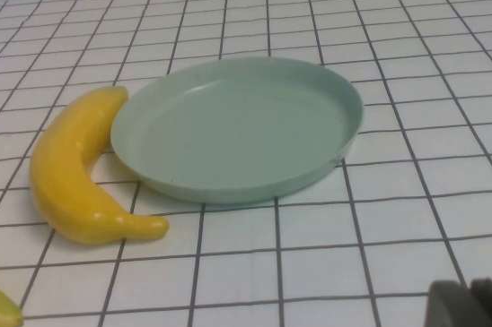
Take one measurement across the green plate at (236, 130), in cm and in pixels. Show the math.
Physical size ~ 18.4 cm
Opposite edges: (111, 138), (360, 122)
Size in the image = sqrt((360 - 111)**2 + (138 - 122)**2) = 250 px
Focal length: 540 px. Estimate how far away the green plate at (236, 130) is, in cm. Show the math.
Distance from the camera = focal length * physical size / size in the image = 540 * 18.4 / 250 = 39.7 cm
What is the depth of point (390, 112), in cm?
44.3
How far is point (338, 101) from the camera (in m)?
0.439
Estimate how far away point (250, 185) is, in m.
0.348
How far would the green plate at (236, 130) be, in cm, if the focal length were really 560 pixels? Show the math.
Distance from the camera = focal length * physical size / size in the image = 560 * 18.4 / 250 = 41.2 cm
